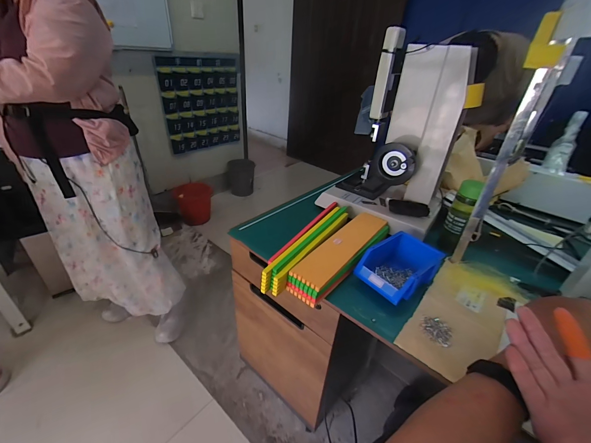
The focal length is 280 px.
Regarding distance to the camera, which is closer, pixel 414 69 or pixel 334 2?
pixel 414 69

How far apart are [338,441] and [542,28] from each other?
130.5 cm

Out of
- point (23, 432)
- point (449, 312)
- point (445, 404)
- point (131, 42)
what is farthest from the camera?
point (131, 42)

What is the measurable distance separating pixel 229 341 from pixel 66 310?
0.934 metres

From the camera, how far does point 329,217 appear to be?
79.3cm

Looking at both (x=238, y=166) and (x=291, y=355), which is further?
(x=238, y=166)

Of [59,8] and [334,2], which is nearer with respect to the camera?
[59,8]

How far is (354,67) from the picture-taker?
2.261 m

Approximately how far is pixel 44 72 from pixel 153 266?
0.788m

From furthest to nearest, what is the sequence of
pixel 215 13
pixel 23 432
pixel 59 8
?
pixel 215 13 > pixel 23 432 > pixel 59 8

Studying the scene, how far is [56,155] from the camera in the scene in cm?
90.7

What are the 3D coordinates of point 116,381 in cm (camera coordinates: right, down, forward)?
(-78.8, 70.5, 121.4)

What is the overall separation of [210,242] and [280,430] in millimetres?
1296

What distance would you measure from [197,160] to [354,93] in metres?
1.451

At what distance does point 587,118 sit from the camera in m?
0.863

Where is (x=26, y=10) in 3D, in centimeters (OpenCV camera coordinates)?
(-69.7, -54.7, 71.6)

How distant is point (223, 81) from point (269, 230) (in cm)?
179.4

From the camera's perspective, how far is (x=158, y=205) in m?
2.167

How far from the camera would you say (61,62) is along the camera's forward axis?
2.440ft

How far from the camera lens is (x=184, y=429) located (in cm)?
105.4

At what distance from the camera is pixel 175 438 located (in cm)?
102.9

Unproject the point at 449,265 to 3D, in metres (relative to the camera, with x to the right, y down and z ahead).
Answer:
(0.406, 0.117, 0.728)

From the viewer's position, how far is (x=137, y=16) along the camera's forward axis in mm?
1604
